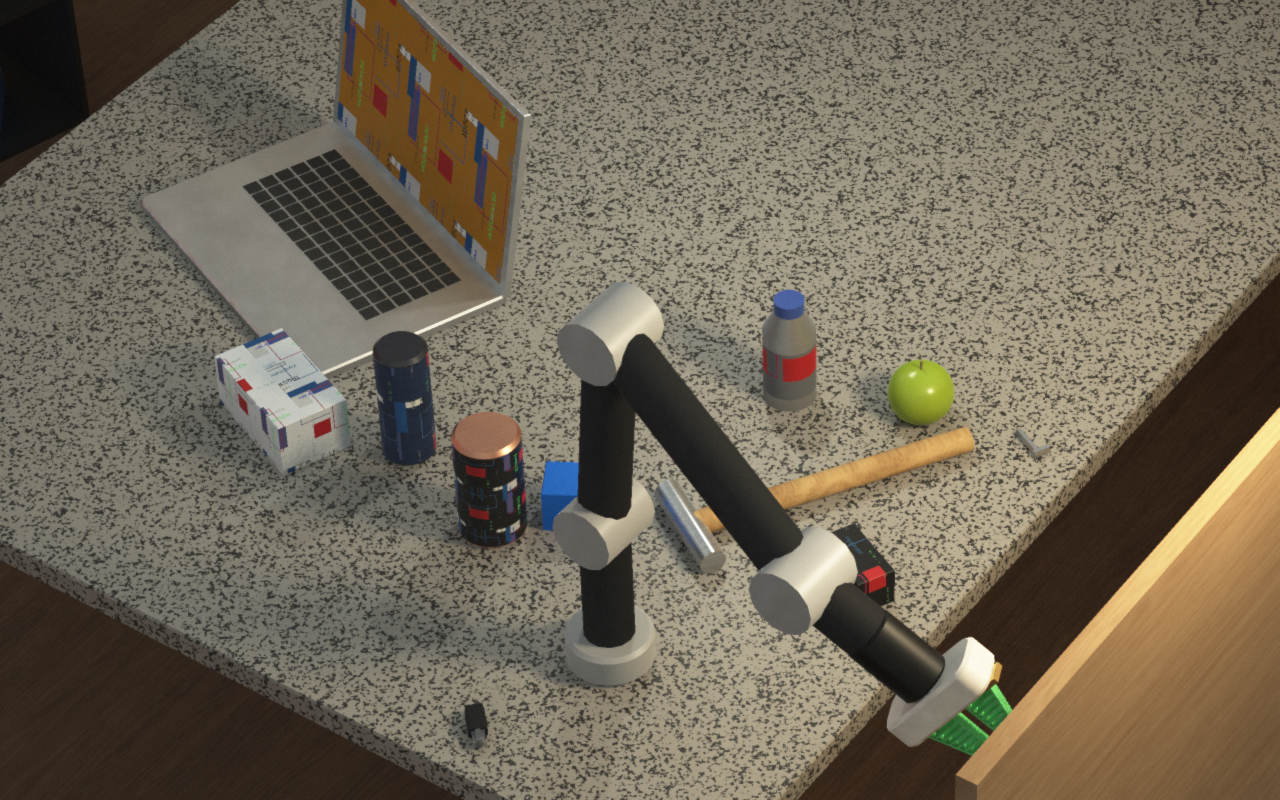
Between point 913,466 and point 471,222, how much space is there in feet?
1.80

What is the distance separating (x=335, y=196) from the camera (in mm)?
4286

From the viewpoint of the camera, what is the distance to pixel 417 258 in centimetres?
420.6

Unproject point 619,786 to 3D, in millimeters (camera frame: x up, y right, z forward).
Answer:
(-345, -18, 3659)

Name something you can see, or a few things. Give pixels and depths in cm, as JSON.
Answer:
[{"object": "laptop", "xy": [367, 199], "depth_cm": 428.2}, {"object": "can", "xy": [489, 479], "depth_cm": 383.2}]

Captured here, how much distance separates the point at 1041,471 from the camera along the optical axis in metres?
3.95

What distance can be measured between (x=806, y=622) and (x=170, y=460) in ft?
2.81

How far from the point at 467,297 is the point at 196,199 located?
13.22 inches

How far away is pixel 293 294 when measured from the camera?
13.678 feet

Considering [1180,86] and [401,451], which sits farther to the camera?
[1180,86]

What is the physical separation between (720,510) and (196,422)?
0.79m

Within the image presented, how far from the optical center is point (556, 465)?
12.829 feet

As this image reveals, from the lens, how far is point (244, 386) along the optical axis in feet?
13.09

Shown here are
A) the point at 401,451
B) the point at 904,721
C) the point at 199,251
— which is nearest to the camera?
the point at 904,721

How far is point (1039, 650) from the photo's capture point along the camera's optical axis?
182.47 inches

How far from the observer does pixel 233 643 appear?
12.501ft

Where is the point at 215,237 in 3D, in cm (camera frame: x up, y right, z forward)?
(16.8, -43.9, 424.2)
